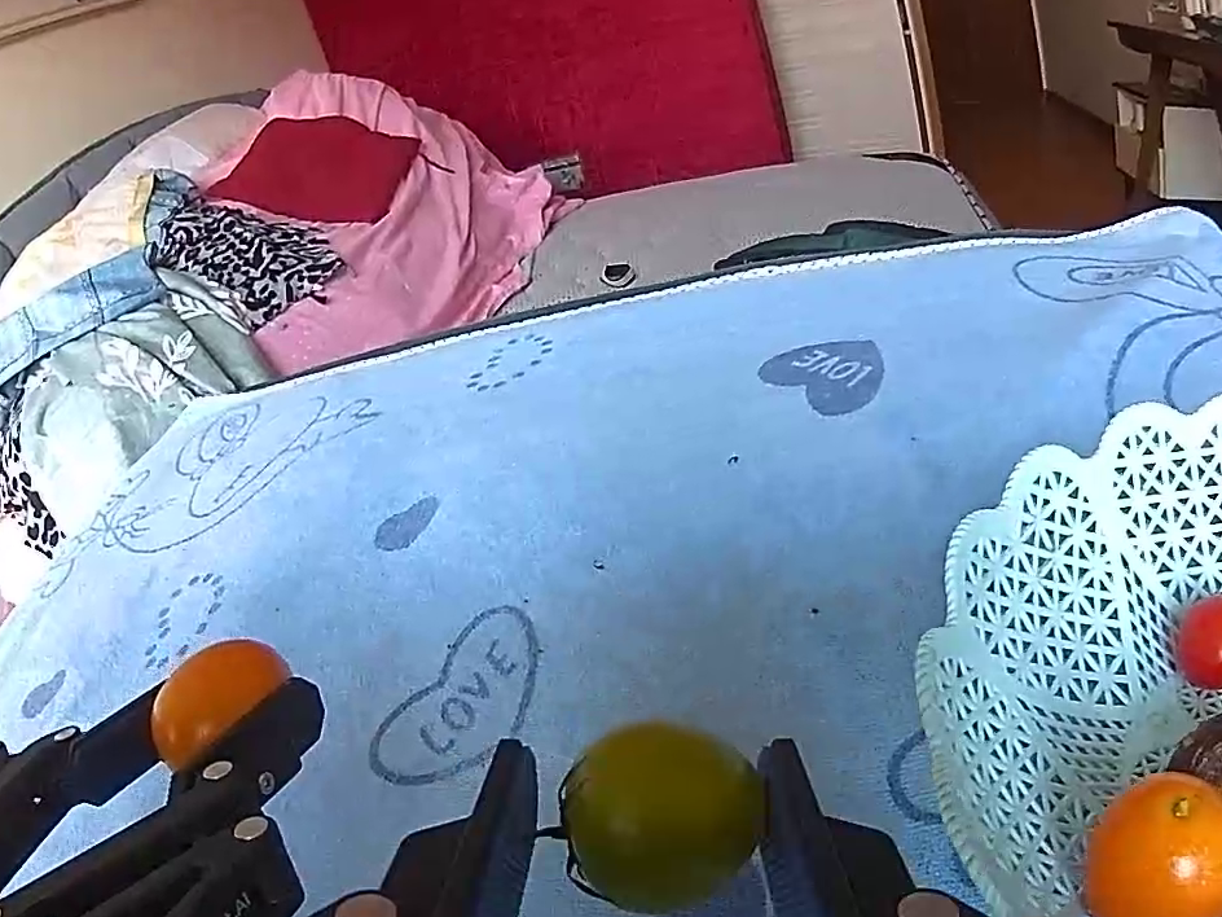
> Suppose the image is mirrored across its vertical midline. Is the pale green lattice basket at x=1142, y=521 then right or left of centre? Return JSON.
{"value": "left"}
> For the part of the pale green lattice basket at x=1142, y=521 to be deleted by the crop, which half of the frame should be trimmed off, right or left? Return JSON.
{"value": "right"}
